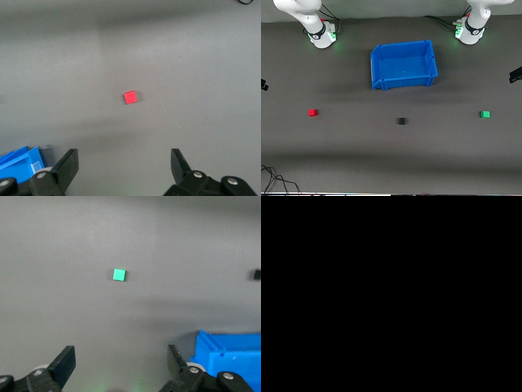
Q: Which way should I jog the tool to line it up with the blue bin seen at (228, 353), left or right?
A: right
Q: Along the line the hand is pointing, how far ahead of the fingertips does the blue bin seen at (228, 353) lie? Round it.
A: 28 centimetres
